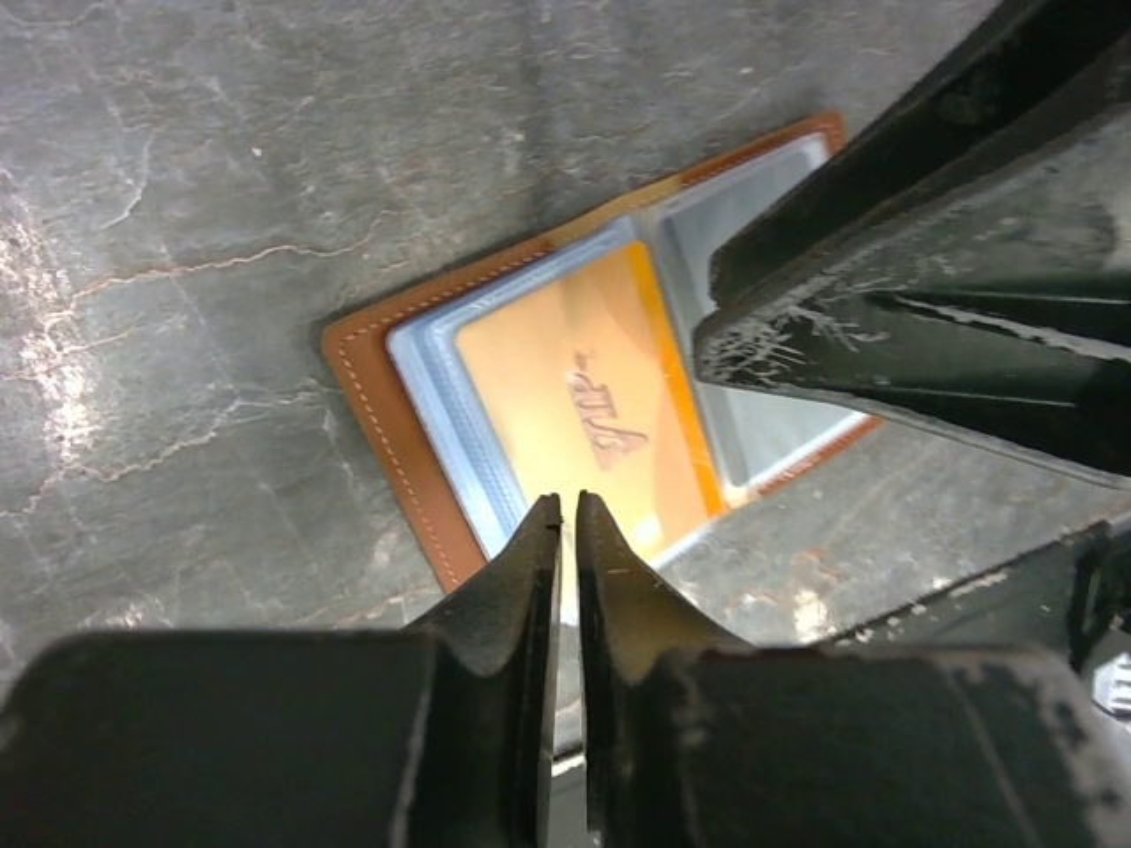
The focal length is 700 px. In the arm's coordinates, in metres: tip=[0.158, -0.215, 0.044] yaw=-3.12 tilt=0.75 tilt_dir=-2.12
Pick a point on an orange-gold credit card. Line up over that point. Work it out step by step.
Orange-gold credit card: pixel (566, 378)
Going straight down, the gripper lands at: (512, 476)
Offset right in the picture ≈ 0.015 m
Offset up in the picture ≈ 0.025 m
Picture right, in the arm's axes = (cos(yaw), sin(yaw)) = (cos(-3.12), sin(-3.12)) = (-1.000, -0.022)
Picture up, in the arm's axes = (-sin(yaw), cos(yaw)) = (0.022, -1.000)
Move = offset right × picture right + offset up × picture up = 0.015 × (-1.000, -0.022) + 0.025 × (0.022, -1.000) = (-0.014, -0.025) m
New position = tip + move = (0.158, -0.215) + (-0.014, -0.025) = (0.144, -0.240) m
Length of the move = √((-0.014)² + (-0.025)²) = 0.029 m
Lined up before the move (within 0.02 m)? 0.029 ≥ 0.02, so no
